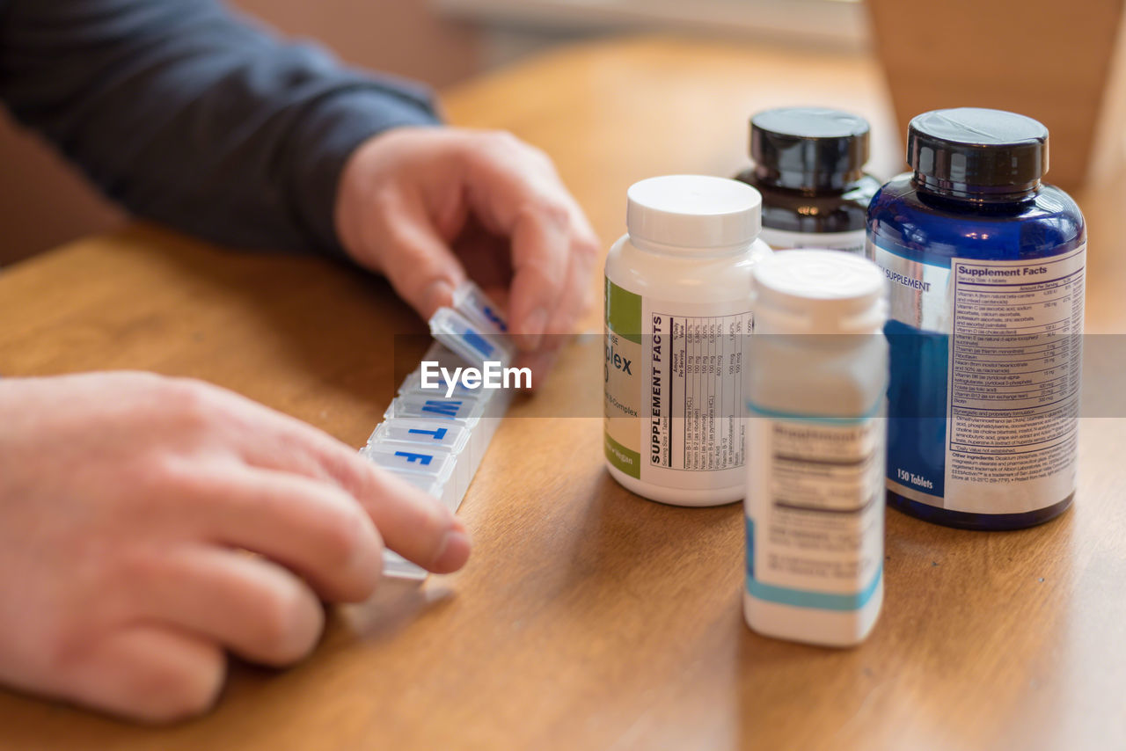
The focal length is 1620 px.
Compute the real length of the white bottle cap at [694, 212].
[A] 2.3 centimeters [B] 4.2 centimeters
[B] 4.2 centimeters

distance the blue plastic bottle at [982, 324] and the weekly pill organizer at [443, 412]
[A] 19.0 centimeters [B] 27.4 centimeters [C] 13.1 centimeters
[A] 19.0 centimeters

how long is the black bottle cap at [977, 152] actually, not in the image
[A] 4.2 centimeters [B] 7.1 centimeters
[A] 4.2 centimeters

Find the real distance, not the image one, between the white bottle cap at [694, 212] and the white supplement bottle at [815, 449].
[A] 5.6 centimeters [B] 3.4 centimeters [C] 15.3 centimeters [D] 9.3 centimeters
[D] 9.3 centimeters

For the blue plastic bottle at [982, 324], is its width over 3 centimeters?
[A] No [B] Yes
[B] Yes

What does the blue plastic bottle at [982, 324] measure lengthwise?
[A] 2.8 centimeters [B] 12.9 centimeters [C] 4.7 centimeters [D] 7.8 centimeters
[B] 12.9 centimeters

